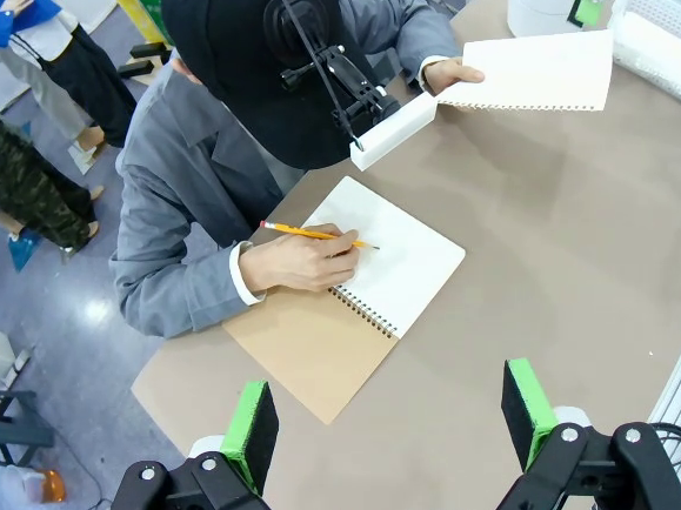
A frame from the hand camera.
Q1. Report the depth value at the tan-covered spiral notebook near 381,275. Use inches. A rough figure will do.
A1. about 22 in

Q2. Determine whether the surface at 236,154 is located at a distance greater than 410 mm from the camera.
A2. yes

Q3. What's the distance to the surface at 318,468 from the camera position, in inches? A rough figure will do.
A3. about 19 in

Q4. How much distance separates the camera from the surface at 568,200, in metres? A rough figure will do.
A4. about 0.53 m

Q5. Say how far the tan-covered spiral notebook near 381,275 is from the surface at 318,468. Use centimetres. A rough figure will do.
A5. about 26 cm

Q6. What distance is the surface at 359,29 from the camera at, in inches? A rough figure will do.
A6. about 24 in

